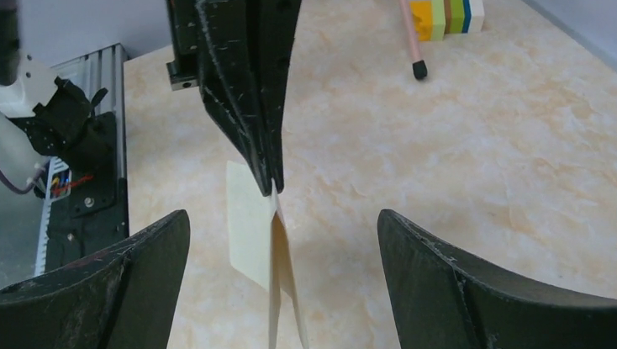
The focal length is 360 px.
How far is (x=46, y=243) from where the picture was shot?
0.49 metres

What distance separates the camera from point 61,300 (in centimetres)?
6.4

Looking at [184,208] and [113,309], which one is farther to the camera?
[184,208]

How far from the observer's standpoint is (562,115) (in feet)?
1.59

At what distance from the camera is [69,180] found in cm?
55.0

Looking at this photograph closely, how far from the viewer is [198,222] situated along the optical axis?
1.577 feet

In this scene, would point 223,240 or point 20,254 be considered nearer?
point 223,240

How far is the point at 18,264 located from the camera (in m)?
0.48

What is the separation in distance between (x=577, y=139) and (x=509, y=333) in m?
0.50

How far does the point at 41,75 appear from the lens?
429mm

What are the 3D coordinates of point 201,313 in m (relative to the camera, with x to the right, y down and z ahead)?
(-0.124, 0.160, 0.416)

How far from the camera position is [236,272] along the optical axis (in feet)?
1.43

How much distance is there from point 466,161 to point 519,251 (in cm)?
12.4

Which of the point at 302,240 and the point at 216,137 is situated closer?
the point at 302,240

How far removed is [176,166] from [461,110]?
418mm

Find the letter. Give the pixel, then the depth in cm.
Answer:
[250,225], 27.2 cm

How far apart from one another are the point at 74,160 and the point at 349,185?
40.0 centimetres

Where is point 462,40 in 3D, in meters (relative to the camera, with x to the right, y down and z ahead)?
(0.247, -0.214, 0.586)
